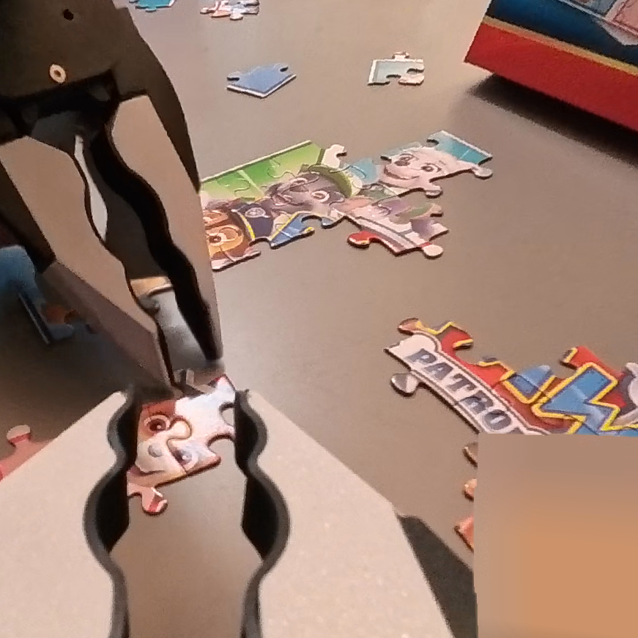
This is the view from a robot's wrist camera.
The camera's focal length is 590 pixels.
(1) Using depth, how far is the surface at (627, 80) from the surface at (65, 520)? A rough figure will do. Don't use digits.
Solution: Fifteen inches
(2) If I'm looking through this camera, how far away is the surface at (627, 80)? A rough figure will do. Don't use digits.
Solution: Fifteen inches
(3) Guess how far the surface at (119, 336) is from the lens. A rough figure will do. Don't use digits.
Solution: Eight inches
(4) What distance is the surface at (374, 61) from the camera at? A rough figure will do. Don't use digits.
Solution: Nineteen inches
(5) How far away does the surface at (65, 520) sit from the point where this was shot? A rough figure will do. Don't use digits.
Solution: Three inches
